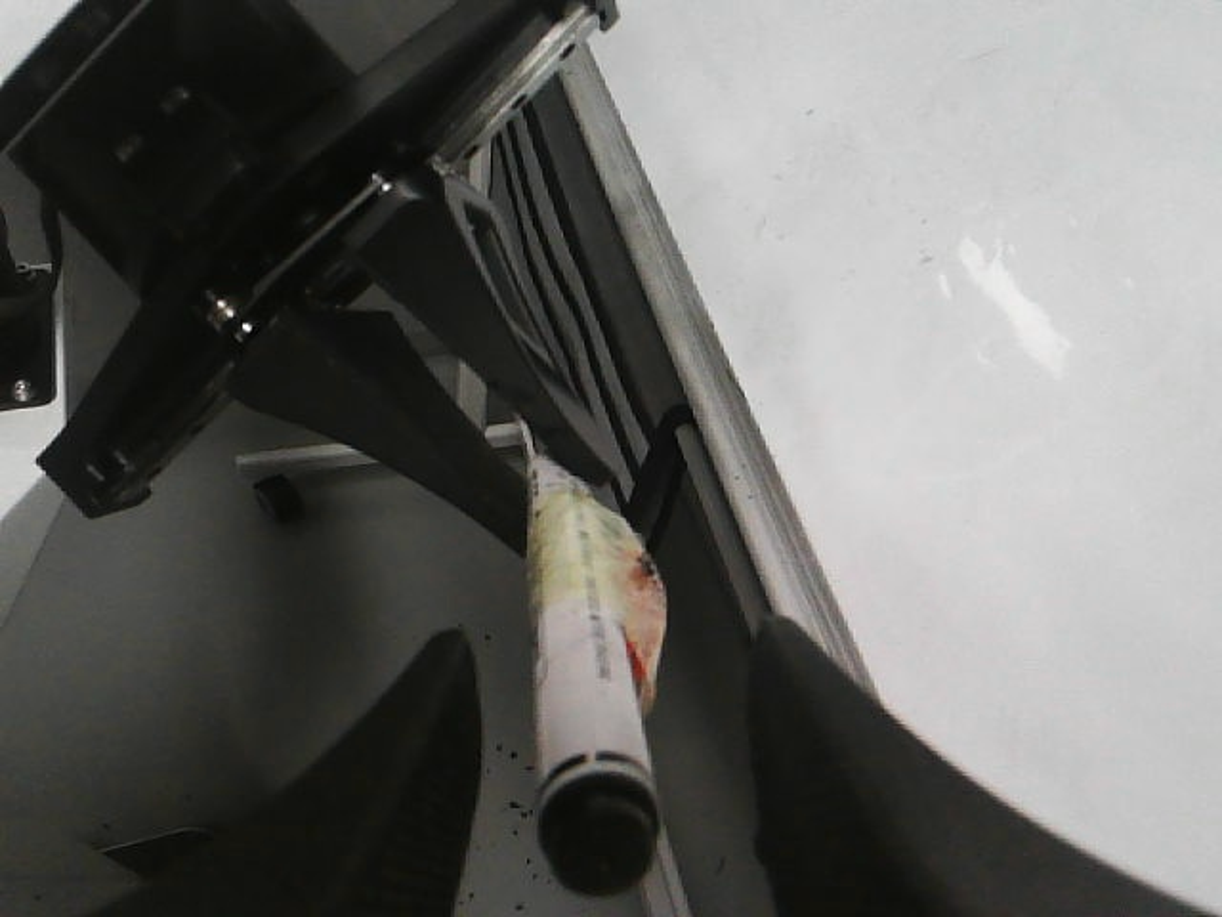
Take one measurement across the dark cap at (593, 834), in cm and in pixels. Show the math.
Actual span ≈ 1.3 cm
Edges: (539, 834), (655, 834)
Apparent span = 655 − 539 = 116 px
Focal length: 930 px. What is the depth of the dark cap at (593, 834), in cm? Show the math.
Distance = focal length × actual span ÷ apparent span = 930 × 1.3 ÷ 116 = 10.4 cm
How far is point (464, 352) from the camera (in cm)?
18.2
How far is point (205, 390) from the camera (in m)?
0.201
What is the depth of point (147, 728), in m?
1.097
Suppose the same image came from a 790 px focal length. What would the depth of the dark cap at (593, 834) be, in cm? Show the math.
Distance = focal length × actual span ÷ apparent span = 790 × 1.3 ÷ 116 = 8.9 cm
